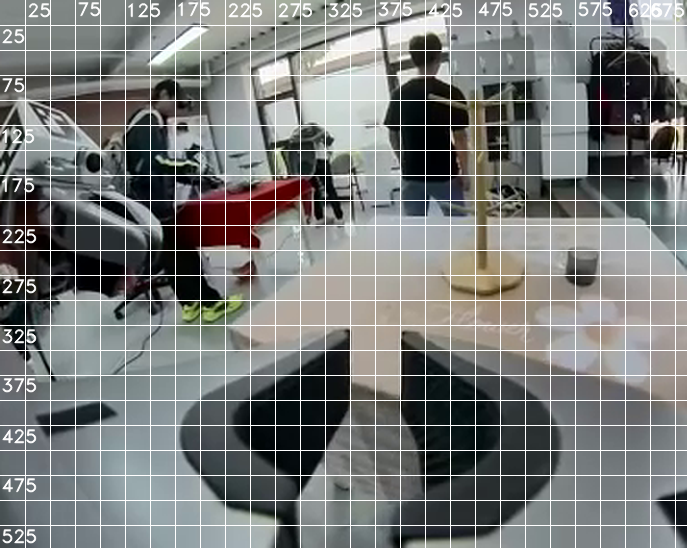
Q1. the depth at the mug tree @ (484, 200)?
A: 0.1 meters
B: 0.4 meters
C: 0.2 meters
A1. B

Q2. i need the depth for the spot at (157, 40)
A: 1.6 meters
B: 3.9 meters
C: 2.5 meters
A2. C

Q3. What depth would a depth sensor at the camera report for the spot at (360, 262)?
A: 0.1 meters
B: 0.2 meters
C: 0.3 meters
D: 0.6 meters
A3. D

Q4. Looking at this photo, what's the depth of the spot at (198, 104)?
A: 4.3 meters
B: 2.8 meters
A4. A

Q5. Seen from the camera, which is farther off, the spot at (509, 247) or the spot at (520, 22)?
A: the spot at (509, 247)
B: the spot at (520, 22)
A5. B

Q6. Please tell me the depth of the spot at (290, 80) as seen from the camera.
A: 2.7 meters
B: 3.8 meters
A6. B

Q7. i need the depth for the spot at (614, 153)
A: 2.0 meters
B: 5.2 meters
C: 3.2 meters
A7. A

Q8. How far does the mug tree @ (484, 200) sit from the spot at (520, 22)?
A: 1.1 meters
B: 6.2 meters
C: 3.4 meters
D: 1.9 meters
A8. C

